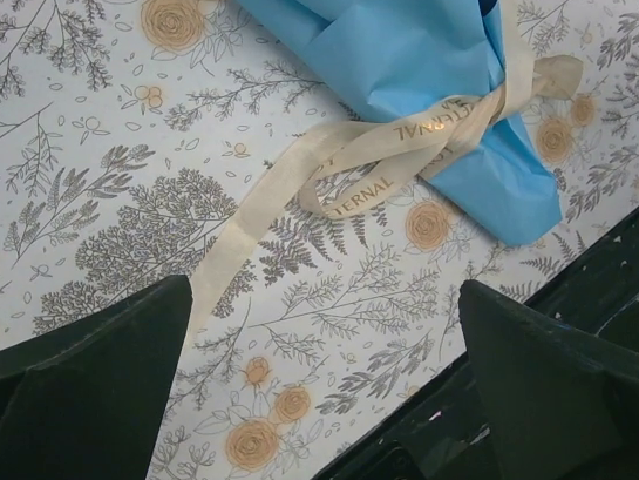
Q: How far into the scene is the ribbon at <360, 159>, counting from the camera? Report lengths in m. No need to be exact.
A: 0.33 meters
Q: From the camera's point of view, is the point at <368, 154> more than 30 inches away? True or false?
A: false
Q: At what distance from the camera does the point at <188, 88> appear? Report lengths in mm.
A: 306 millimeters
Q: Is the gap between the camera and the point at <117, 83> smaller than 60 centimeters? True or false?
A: true
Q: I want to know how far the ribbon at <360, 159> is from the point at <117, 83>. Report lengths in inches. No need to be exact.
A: 7 inches
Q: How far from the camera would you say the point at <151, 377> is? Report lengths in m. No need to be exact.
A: 0.12 meters
